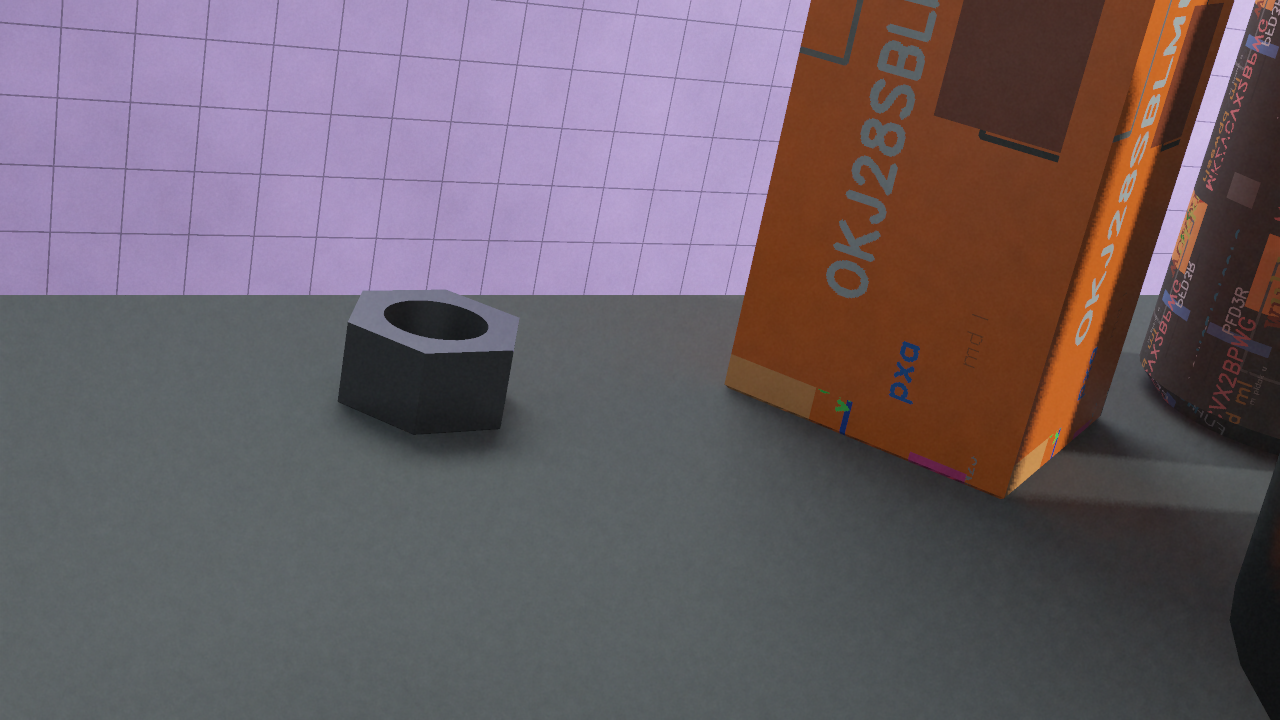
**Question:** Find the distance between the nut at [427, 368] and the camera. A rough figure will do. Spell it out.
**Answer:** Two hundred ninety-two millimetres

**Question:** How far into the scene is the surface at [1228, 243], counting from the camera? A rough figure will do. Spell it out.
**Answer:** Three hundred seventy-one millimetres

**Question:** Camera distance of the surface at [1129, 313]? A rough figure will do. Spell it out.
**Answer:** Three hundred sixty-three millimetres

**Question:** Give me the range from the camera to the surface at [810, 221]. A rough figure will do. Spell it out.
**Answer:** Three hundred twenty-nine millimetres

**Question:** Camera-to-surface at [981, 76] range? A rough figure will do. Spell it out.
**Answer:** Three hundred three millimetres

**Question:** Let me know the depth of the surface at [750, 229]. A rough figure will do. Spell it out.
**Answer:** Eight hundred twenty-one millimetres

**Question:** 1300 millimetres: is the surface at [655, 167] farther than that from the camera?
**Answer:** No

